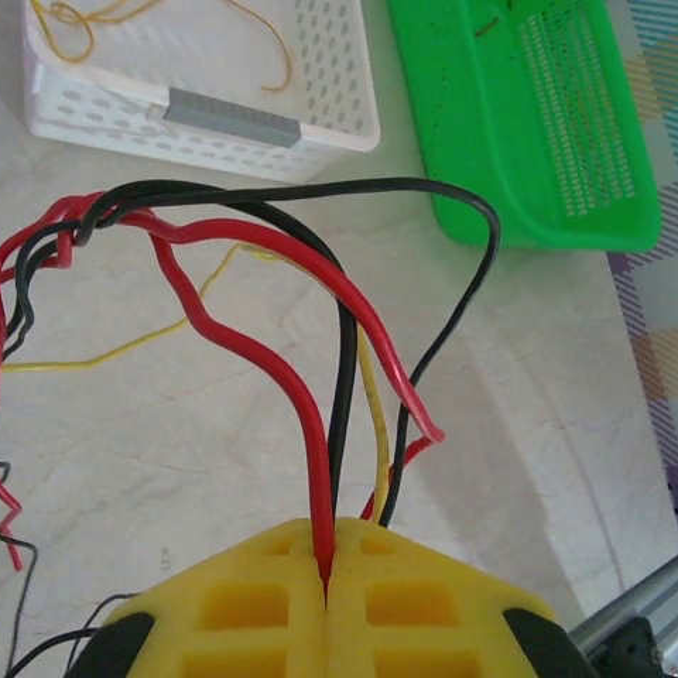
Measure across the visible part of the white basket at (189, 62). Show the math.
Physical span ≈ 20.8 cm
Edge pixels: (26, 91), (373, 91)
Span in the image = 373 − 26 = 347 px
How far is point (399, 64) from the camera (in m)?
0.53
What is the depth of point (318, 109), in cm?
40.9
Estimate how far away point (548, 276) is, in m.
0.59
